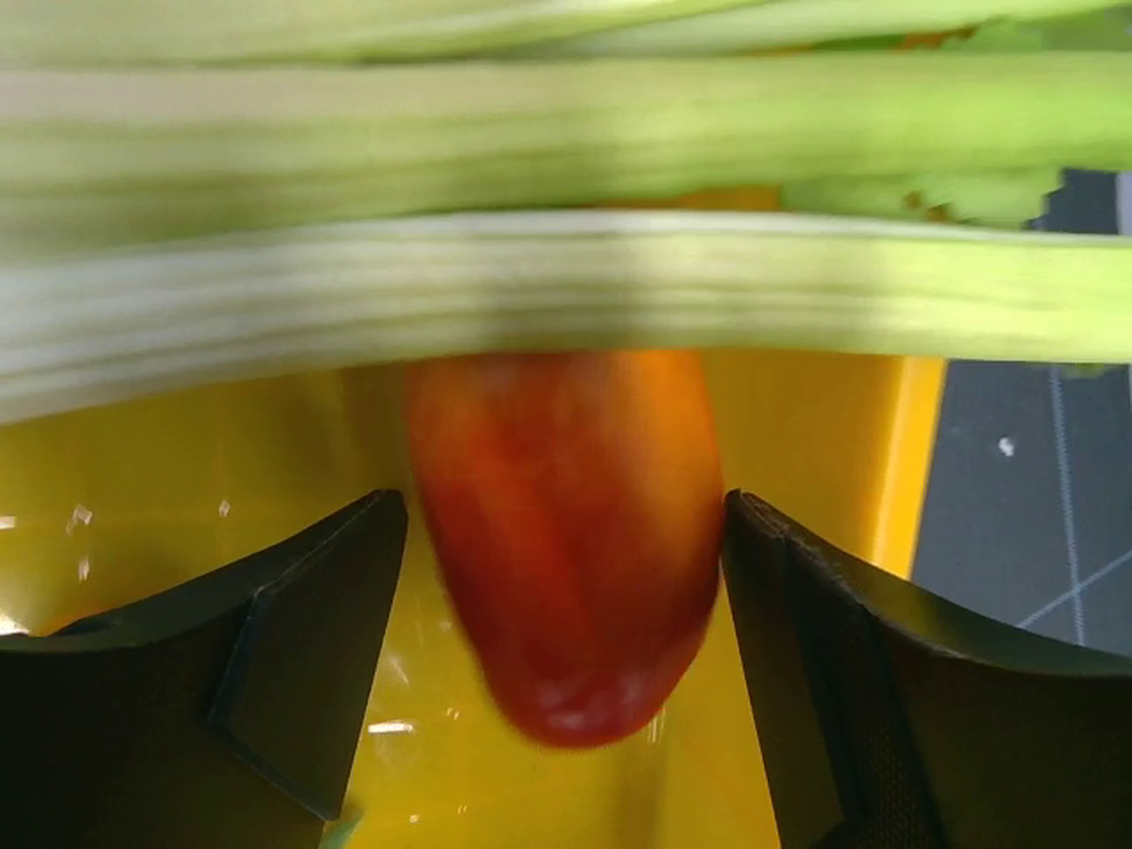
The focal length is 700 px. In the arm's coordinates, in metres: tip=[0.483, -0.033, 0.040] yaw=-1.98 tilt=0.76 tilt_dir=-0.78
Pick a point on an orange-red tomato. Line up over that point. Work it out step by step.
Orange-red tomato: at (568, 467)
Going straight down, the gripper lands at: (555, 507)
Gap right in the picture ≈ -0.011 m
Gap up in the picture ≈ 0.019 m
Picture right, in the arm's axes = (cos(yaw), sin(yaw)) = (cos(-1.98), sin(-1.98)) = (-0.398, -0.917)
Picture up, in the arm's axes = (-sin(yaw), cos(yaw)) = (0.917, -0.398)
Move = gap right × picture right + gap up × picture up = -0.011 × (-0.398, -0.917) + 0.019 × (0.917, -0.398) = (0.022, 0.003) m
Goal = tip + move = (0.483, -0.033) + (0.022, 0.003) = (0.505, -0.030) m
Distance to move = √(0.022² + 0.003²) = 0.022 m
Lined up before the move (within 0.02 m)? 0.022 ≥ 0.02, so no
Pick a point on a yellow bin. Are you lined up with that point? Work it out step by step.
Yellow bin: at (128, 499)
Going straight down, the gripper lands at: (555, 507)
Gap right in the picture ≈ -0.084 m
Gap up in the picture ≈ 0.005 m
Picture right, in the arm's axes = (cos(yaw), sin(yaw)) = (cos(-1.98), sin(-1.98)) = (-0.398, -0.917)
Picture up, in the arm's axes = (-sin(yaw), cos(yaw)) = (0.917, -0.398)
Move = gap right × picture right + gap up × picture up = -0.084 × (-0.398, -0.917) + 0.005 × (0.917, -0.398) = (0.038, 0.075) m
Goal = tip + move = (0.483, -0.033) + (0.038, 0.075) = (0.521, 0.042) m
Distance to move = √(0.038² + 0.075²) = 0.084 m
Lined up (within 0.02 m)? 0.084 ≥ 0.02, so no
